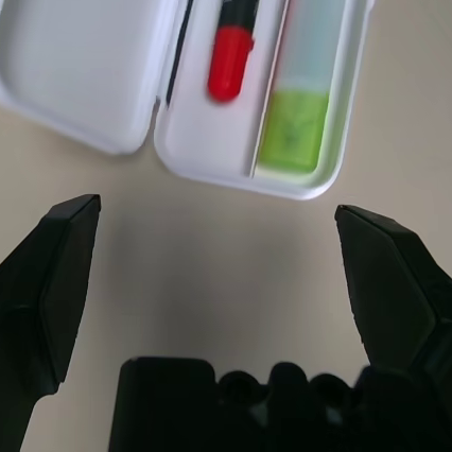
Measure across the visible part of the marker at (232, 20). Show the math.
Physical size ≈ 1.7 cm
Endpoints: (219, 18), (254, 24)
Apparent size = √((254 - 219)² + (24 - 18)²) = 36 px
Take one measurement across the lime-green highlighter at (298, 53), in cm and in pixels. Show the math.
Physical size ≈ 2.6 cm
Endpoints: (279, 50), (334, 60)
Apparent size = √((334 - 279)² + (60 - 50)²) = 56 px
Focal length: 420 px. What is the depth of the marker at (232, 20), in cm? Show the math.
Depth = focal length · physical size / apparent size = 420 · 1.7 / 36 = 19.8 cm
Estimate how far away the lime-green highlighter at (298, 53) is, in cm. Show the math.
Depth = focal length · physical size / apparent size = 420 · 2.6 / 56 = 19.5 cm
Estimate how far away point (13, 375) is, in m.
0.07
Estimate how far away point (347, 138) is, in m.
0.19
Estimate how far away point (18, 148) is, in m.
0.21
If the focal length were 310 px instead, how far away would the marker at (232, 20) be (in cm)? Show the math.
Depth = focal length · physical size / apparent size = 310 · 1.7 / 36 = 14.6 cm
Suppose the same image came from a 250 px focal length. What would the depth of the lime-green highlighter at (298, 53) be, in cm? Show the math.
Depth = focal length · physical size / apparent size = 250 · 2.6 / 56 = 11.6 cm
